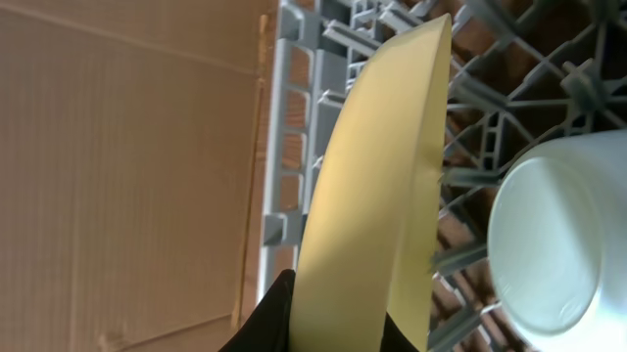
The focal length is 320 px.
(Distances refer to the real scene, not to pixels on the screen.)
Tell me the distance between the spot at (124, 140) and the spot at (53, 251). 5.6 inches
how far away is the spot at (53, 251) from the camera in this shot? 13.4 inches
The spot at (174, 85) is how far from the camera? 15.9 inches
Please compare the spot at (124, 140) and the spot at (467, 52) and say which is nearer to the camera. The spot at (467, 52)
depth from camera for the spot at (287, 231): 12.2 inches
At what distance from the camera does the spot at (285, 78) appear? 11.4 inches
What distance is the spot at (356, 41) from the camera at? 10.5 inches
